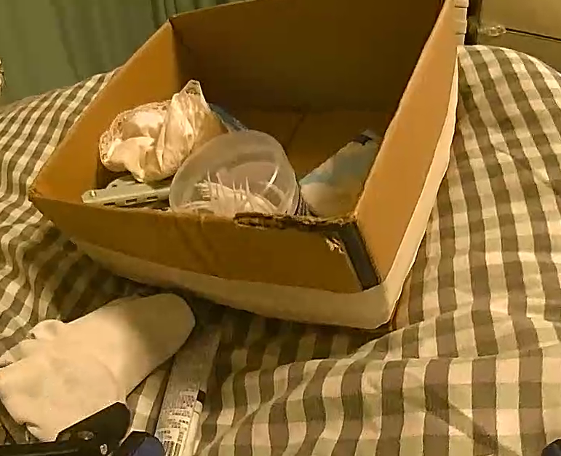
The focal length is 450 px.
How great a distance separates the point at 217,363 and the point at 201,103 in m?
0.159

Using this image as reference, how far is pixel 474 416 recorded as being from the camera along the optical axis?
14.2cm

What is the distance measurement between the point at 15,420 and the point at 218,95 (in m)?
0.296

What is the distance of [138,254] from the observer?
0.234 m

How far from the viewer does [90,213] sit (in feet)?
0.713

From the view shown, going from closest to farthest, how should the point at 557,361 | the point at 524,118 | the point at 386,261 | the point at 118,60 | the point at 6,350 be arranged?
the point at 557,361 < the point at 386,261 < the point at 6,350 < the point at 524,118 < the point at 118,60

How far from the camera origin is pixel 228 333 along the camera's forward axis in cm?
26.2

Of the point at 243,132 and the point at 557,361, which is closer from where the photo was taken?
the point at 557,361

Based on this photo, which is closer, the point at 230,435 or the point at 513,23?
the point at 230,435

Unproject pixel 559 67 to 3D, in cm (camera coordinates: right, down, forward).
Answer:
(104.3, -68.6, 143.7)

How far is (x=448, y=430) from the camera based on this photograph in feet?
0.469

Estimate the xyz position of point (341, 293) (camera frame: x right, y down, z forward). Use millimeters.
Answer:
(27, 29, 193)

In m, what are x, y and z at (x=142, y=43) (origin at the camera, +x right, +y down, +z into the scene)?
(-0.666, -0.879, 1.923)

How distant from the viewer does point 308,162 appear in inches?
12.52

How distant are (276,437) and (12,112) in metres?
0.421

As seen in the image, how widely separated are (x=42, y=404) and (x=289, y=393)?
0.396 feet

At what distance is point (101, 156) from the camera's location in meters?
0.294

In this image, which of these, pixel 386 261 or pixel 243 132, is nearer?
pixel 386 261

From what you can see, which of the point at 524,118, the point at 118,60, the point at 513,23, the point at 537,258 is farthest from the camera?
the point at 118,60

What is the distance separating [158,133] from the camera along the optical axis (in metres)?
0.291

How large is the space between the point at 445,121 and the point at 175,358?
207 millimetres

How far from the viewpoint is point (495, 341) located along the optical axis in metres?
0.173

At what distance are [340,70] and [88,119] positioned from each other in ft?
0.587
